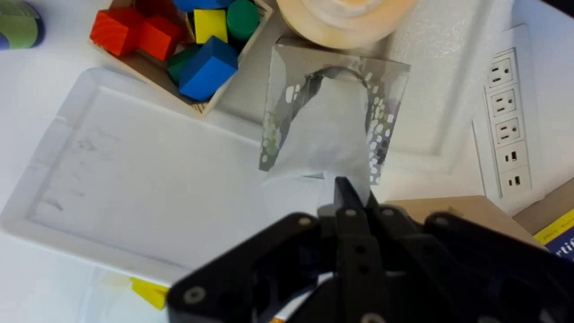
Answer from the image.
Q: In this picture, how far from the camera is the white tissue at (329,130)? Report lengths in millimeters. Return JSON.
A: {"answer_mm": 183}
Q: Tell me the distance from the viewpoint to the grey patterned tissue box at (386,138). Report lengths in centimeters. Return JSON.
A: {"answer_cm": 29.4}
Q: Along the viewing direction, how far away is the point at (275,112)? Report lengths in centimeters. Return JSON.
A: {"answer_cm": 27.7}
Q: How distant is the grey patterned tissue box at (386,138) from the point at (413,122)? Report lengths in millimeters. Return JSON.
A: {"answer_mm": 156}
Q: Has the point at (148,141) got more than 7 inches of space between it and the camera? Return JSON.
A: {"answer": true}
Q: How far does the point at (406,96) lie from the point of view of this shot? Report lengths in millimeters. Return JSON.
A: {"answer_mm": 413}
